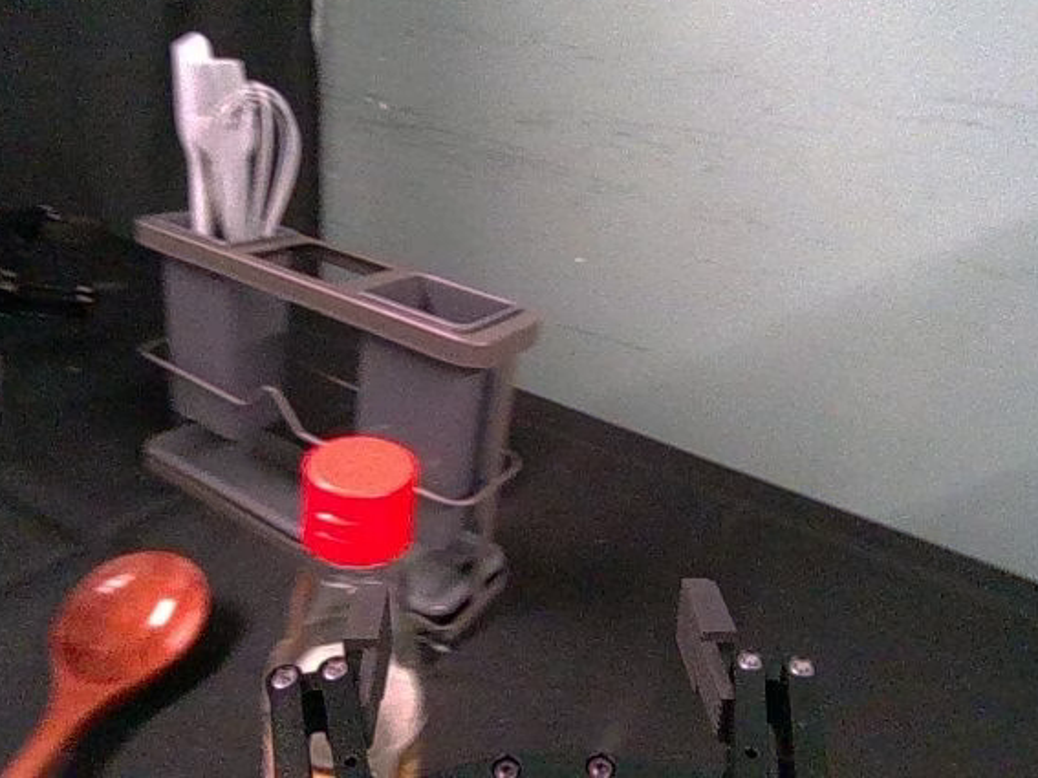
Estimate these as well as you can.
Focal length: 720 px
**Question:** I'd like to know the width of the red cap.
**Answer:** Something like 1.1 inches.

